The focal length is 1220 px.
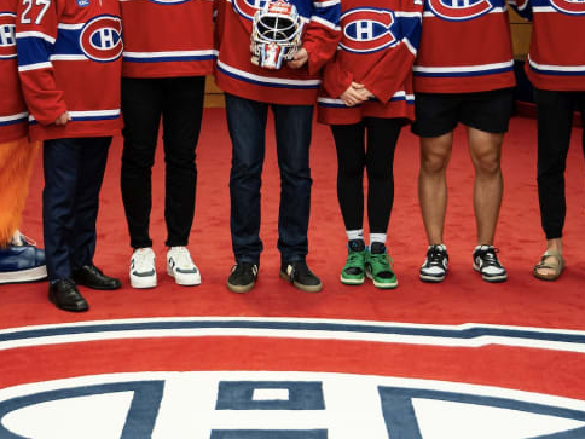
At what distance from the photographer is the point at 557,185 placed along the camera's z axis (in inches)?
170

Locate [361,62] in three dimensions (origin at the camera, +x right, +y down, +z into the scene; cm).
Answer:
(23, -52, 400)

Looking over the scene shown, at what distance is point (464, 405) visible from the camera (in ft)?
10.2

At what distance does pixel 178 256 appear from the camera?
422 centimetres

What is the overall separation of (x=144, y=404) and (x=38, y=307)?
3.20ft

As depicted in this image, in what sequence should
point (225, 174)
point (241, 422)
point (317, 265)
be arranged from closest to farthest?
1. point (241, 422)
2. point (317, 265)
3. point (225, 174)

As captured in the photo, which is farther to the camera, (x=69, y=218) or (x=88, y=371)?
(x=69, y=218)

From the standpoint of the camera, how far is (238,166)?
13.4ft

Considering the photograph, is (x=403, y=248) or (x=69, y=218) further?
(x=403, y=248)

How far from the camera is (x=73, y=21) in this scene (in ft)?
12.4

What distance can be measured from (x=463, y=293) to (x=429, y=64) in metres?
0.78

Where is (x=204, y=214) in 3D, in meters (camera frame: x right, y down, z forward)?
(-0.39, -0.02, 5.44)

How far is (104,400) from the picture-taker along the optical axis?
10.3 ft

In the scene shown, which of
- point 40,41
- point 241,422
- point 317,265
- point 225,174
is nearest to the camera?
point 241,422

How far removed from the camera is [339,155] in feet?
13.4

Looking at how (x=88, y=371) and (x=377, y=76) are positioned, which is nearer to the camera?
(x=88, y=371)

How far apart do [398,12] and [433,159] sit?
1.74 ft

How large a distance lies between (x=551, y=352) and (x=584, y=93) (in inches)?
43.2

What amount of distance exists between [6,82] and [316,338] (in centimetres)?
124

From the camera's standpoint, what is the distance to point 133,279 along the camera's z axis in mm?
4169

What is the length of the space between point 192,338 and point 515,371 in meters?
0.95

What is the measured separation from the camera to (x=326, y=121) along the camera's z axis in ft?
13.6

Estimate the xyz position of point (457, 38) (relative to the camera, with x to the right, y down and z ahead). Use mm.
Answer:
(547, -601, 4039)
